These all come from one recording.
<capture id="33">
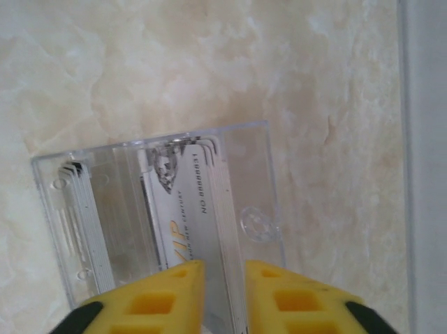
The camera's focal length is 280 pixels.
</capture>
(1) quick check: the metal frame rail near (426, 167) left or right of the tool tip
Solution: right
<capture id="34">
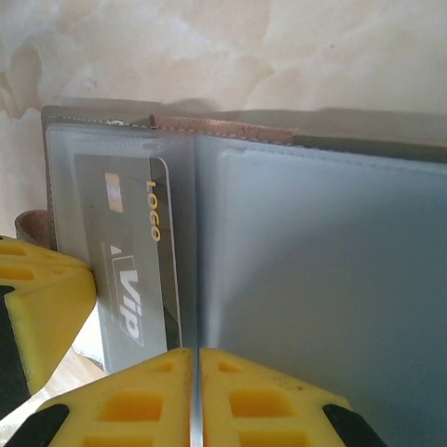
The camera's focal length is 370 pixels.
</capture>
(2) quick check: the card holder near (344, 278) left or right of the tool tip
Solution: right
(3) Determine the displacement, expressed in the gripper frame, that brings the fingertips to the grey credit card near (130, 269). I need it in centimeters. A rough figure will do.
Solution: 2 centimeters left, then 1 centimeter up, then 3 centimeters forward
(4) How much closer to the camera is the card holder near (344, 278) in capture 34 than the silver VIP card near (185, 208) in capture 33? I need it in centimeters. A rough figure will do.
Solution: 5 centimeters
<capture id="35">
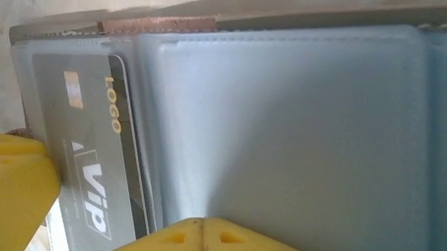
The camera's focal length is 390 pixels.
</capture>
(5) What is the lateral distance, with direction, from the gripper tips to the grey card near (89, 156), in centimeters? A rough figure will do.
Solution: 4 centimeters left
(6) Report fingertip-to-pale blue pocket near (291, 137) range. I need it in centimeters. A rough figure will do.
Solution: 4 centimeters
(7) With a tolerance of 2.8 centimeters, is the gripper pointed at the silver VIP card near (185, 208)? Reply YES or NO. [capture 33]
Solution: YES
